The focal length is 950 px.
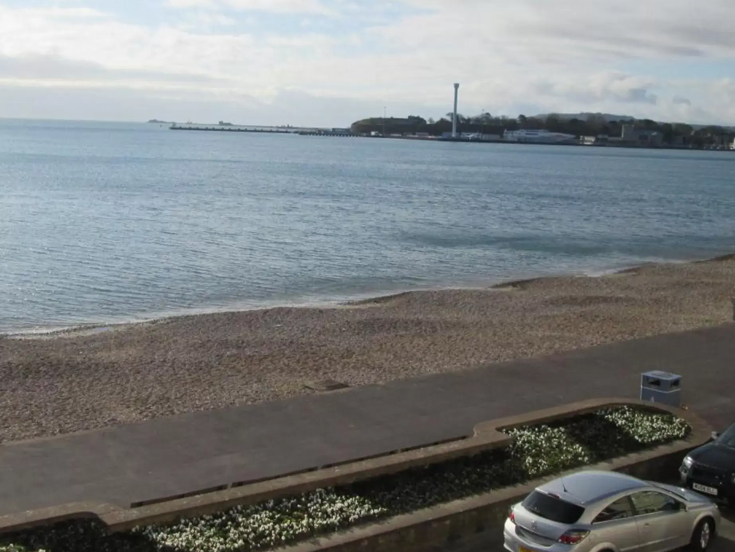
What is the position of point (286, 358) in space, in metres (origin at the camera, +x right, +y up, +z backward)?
(-2.28, -2.30, -26.55)

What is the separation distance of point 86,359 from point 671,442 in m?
16.7

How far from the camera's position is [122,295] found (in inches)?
1602

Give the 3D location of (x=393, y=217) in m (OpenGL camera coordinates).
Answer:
(2.15, 4.80, -78.18)

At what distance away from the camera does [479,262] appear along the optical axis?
176 ft

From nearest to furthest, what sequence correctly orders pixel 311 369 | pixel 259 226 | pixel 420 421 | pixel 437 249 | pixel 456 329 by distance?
pixel 420 421 → pixel 311 369 → pixel 456 329 → pixel 437 249 → pixel 259 226

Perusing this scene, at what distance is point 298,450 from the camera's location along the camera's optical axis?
623 inches

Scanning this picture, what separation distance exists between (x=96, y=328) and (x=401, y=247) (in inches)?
1103

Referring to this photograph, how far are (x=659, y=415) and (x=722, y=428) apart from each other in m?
1.77

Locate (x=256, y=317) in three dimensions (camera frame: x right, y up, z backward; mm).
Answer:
(-4136, -1532, -35115)

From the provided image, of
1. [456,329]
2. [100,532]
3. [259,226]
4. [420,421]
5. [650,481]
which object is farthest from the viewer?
[259,226]

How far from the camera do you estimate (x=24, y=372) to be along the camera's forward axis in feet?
79.9

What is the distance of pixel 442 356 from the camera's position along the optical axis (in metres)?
26.6

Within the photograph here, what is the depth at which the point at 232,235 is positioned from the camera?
62866 millimetres

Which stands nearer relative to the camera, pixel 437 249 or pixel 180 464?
pixel 180 464

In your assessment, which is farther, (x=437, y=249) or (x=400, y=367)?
(x=437, y=249)

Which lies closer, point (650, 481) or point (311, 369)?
point (650, 481)

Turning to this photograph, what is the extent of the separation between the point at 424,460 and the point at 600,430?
3851mm

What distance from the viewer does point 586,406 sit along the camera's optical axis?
55.3ft

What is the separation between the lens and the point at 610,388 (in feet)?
66.5

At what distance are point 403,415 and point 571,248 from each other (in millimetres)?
45686

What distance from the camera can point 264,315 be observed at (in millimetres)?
35747

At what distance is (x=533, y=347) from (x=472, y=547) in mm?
15920
